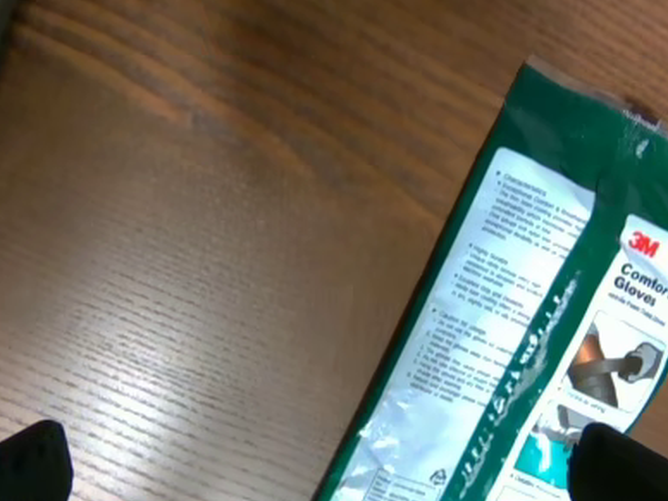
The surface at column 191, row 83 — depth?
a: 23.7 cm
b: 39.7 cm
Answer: a: 23.7 cm
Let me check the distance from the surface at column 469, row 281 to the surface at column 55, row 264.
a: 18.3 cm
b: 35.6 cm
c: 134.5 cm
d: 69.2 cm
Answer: a: 18.3 cm
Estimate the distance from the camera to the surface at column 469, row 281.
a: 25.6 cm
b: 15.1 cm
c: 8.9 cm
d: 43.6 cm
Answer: a: 25.6 cm
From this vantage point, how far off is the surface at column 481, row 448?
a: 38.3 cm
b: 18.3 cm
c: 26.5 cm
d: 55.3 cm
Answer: c: 26.5 cm
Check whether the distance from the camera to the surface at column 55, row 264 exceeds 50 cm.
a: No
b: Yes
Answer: a: No
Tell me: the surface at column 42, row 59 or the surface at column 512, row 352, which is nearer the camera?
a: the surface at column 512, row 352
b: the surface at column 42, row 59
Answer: b: the surface at column 42, row 59
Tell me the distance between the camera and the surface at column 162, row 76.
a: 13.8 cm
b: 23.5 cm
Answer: b: 23.5 cm
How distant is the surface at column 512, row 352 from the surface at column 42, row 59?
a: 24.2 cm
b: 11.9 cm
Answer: a: 24.2 cm
